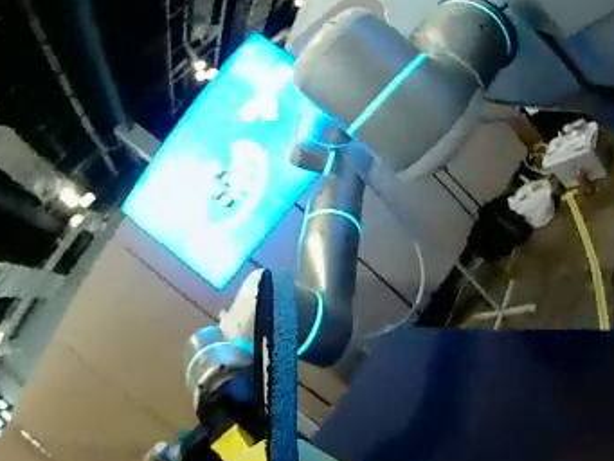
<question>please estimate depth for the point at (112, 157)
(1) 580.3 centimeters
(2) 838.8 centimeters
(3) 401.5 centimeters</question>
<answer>1</answer>
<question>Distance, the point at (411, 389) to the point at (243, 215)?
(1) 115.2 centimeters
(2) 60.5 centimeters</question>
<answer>1</answer>
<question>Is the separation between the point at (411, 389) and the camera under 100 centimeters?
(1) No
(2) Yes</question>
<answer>2</answer>
